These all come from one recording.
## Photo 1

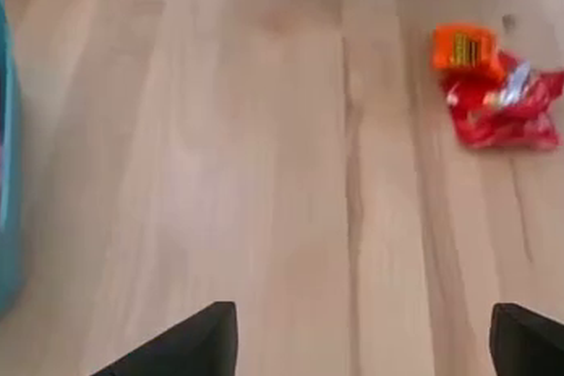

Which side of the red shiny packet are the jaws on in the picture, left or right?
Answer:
Left
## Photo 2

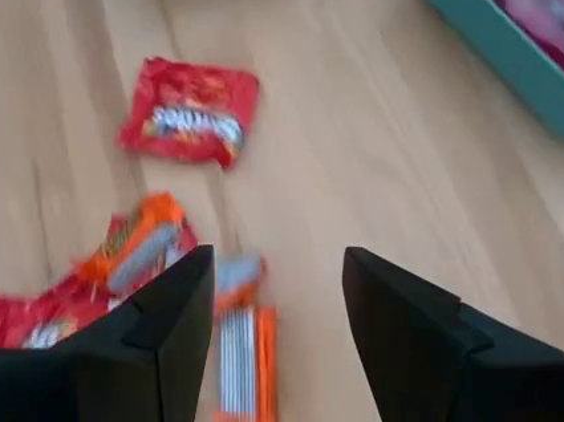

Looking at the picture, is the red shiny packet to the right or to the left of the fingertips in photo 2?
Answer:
Left
